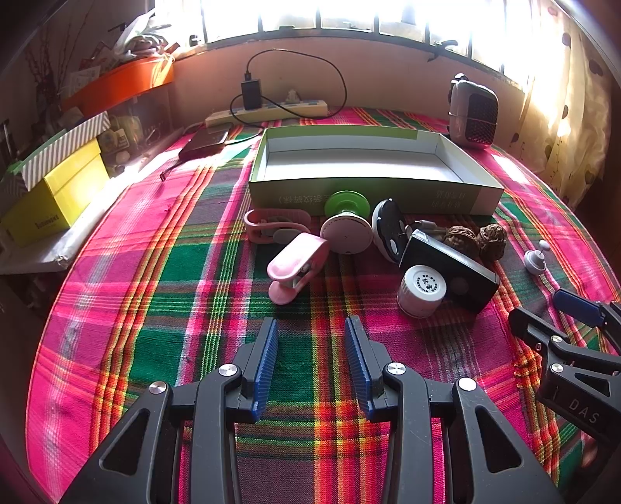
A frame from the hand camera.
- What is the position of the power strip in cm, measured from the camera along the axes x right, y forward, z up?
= (-0.2, 40.4, 31.1)
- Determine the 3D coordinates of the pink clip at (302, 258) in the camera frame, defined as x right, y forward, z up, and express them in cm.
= (-0.4, 13.2, 0.3)
